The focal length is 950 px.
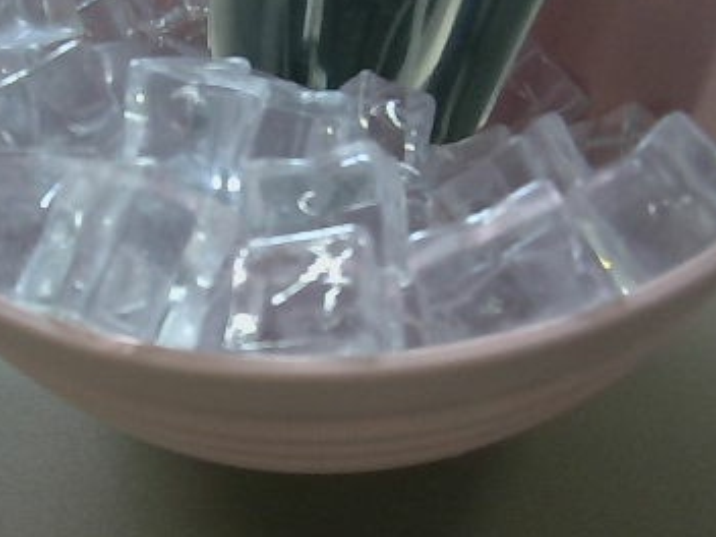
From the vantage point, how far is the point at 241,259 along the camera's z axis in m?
0.155

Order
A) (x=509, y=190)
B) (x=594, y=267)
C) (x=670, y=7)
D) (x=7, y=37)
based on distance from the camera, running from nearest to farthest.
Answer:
(x=594, y=267), (x=509, y=190), (x=7, y=37), (x=670, y=7)

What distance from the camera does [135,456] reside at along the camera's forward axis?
0.727 feet

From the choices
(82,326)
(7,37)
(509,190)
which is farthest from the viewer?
(7,37)

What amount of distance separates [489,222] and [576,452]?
0.080 meters

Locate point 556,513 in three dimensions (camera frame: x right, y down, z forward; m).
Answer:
(0.044, 0.055, 0.217)

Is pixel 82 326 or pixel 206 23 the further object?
pixel 206 23

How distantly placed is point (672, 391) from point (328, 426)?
0.430 feet

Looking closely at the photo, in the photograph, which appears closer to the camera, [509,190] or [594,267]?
[594,267]

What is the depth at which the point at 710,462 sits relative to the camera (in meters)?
0.227

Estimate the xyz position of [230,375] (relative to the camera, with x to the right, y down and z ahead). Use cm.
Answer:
(-1.6, 1.4, 12.1)

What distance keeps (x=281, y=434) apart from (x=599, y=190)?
7.6cm

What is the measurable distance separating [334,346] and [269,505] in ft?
0.277

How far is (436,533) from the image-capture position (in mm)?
213

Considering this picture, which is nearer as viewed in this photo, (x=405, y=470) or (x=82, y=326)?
(x=82, y=326)

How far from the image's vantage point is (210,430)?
14.0 centimetres

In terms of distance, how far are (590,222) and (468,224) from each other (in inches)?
0.81

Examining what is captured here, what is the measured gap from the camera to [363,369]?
120mm

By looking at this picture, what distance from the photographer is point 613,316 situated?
0.128 metres

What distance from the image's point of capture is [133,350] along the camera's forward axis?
12.4cm

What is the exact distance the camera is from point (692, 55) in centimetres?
22.5

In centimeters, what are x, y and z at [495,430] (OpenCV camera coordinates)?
(2.2, 2.6, 15.4)
